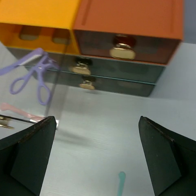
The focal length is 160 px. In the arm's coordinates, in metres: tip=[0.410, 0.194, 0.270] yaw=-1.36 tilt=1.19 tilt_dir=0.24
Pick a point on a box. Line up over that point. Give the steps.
Box: pixel (130, 20)
Where the gripper would land: (106, 141)
Gap right in the image ≈ 0.047 m
Gap up in the image ≈ 0.160 m
Image right, in the arm's axes = (cos(yaw), sin(yaw)) = (cos(-1.36), sin(-1.36)) = (0.209, -0.978)
Image up, in the arm's axes = (-sin(yaw), cos(yaw)) = (0.978, 0.209)
Move = gap right × image right + gap up × image up = 0.047 × (0.209, -0.978) + 0.160 × (0.978, 0.209) = (0.166, -0.013) m
Goal = tip + move = (0.410, 0.194) + (0.166, -0.013) = (0.576, 0.181) m
Length of the move = √(0.166² + (-0.013)²) = 0.167 m
Lined up already (within 0.02 m)? 0.167 ≥ 0.02, so no
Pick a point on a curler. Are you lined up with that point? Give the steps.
Curler: pixel (39, 70)
Where the gripper would land: (106, 141)
Gap right in the image ≈ -0.111 m
Gap up in the image ≈ 0.112 m
Image right, in the arm's axes = (cos(yaw), sin(yaw)) = (cos(-1.36), sin(-1.36)) = (0.209, -0.978)
Image up, in the arm's axes = (-sin(yaw), cos(yaw)) = (0.978, 0.209)
Move = gap right × image right + gap up × image up = -0.111 × (0.209, -0.978) + 0.112 × (0.978, 0.209) = (0.086, 0.132) m
Goal = tip + move = (0.410, 0.194) + (0.086, 0.132) = (0.496, 0.326) m
Length of the move = √(0.086² + 0.132²) = 0.158 m
Lined up (within 0.02 m)? 0.158 ≥ 0.02, so no
